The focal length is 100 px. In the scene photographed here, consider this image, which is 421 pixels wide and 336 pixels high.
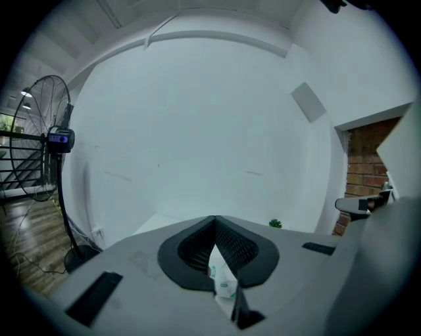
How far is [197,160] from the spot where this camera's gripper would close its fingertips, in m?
0.363

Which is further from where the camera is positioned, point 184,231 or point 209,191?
point 209,191

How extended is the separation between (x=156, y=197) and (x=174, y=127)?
1.184ft

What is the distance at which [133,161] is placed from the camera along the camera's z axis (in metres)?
0.448

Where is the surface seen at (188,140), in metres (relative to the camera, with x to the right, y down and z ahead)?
(-0.116, -0.130, 0.452)

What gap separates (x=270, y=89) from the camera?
0.454 m

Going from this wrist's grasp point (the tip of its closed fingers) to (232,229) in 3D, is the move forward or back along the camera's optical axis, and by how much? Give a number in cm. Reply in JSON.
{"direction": "back", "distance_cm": 3.4}

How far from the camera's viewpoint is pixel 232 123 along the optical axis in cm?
45.4

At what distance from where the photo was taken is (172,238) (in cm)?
6.4

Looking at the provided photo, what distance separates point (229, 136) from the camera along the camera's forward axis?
1.490 ft

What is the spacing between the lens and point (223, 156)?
17.90 inches

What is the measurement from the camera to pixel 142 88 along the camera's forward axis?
44.2 cm

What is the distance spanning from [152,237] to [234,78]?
2.362ft

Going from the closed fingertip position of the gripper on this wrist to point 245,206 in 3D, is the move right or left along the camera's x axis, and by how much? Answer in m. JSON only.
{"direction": "right", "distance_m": 0.155}

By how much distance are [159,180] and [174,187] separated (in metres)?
0.082

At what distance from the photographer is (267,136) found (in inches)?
17.97

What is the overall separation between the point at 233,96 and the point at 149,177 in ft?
1.989

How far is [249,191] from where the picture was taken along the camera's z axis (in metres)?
0.456

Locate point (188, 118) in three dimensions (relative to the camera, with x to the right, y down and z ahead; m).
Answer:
(-0.121, -0.245, 0.450)

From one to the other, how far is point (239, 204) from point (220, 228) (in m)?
0.399

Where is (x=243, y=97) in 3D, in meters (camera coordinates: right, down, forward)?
(0.167, -0.380, 0.453)

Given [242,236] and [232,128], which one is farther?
[232,128]

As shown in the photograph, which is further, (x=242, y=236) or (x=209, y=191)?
(x=209, y=191)

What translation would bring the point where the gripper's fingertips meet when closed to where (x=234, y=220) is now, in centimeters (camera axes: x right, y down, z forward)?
(1.5, 0.1, -1.5)

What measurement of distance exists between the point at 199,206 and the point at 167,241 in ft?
1.362
